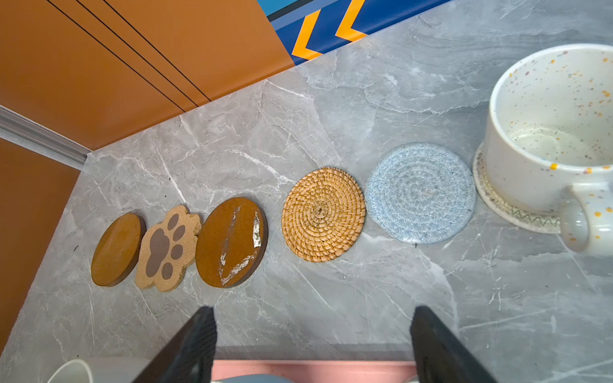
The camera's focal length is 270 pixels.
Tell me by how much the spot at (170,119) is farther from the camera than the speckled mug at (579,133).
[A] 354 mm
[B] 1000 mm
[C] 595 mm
[A] 354 mm

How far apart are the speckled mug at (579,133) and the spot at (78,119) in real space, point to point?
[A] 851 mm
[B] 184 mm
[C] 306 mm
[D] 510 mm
[A] 851 mm

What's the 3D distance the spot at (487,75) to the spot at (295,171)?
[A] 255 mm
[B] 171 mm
[A] 255 mm

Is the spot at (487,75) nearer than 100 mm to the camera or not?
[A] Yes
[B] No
[B] No

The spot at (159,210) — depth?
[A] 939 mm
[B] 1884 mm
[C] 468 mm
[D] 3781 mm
[C] 468 mm

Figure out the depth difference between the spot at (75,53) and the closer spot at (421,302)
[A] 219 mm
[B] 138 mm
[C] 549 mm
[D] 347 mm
[A] 219 mm

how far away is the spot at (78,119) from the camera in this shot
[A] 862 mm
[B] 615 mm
[B] 615 mm

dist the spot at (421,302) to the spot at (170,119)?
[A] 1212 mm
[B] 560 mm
[B] 560 mm

